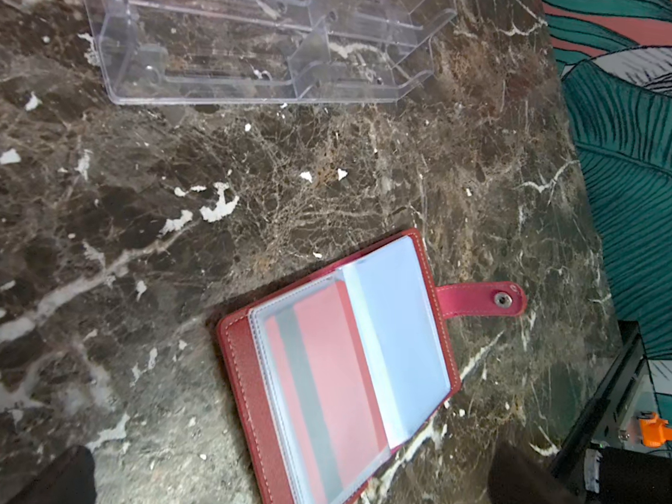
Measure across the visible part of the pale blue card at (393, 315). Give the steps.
Physical size ≈ 9.6 cm
Endpoints: (376, 251), (423, 422)
Size in the image = √((423 - 376)² + (422 - 251)²) = 177 px
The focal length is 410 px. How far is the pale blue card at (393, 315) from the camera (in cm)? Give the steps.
Depth = focal length × physical size / size in the image = 410 × 9.6 / 177 = 22.2 cm
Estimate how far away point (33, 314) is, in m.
0.132
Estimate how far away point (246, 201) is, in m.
0.192
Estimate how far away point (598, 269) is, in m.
0.513
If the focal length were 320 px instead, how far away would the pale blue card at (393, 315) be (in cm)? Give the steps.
Depth = focal length × physical size / size in the image = 320 × 9.6 / 177 = 17.4 cm
